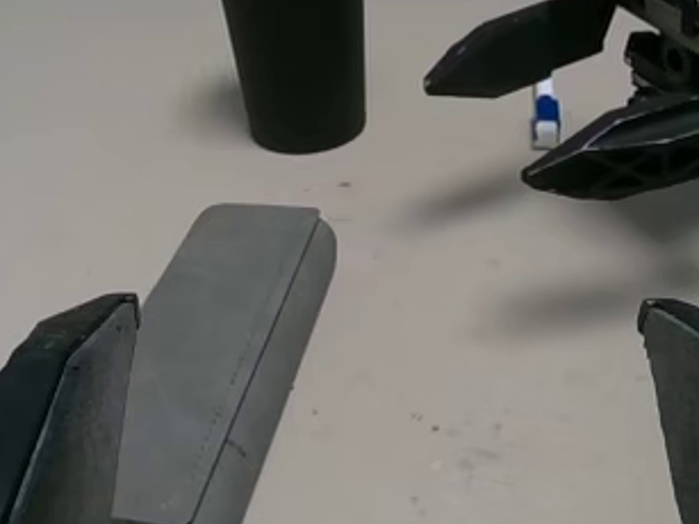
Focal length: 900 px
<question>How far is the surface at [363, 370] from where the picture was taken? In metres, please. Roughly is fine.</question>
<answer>0.30 metres</answer>
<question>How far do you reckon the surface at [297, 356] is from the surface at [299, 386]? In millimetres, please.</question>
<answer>10 millimetres</answer>
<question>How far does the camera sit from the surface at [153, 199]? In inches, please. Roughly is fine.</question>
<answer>16 inches</answer>
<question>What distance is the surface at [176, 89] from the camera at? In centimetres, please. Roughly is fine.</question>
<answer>51 centimetres</answer>
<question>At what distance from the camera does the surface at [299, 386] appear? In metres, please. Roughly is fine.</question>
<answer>0.30 metres</answer>
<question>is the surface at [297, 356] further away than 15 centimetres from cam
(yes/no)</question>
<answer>Yes</answer>
